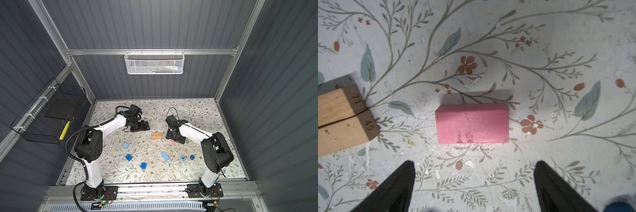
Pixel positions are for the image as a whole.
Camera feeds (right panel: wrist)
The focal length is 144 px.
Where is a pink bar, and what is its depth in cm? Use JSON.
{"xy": [472, 123], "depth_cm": 11.8}
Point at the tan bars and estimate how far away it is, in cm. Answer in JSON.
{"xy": [327, 121], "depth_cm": 13.0}
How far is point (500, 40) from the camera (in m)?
0.117
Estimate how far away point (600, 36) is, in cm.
11.0
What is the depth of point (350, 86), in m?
0.129
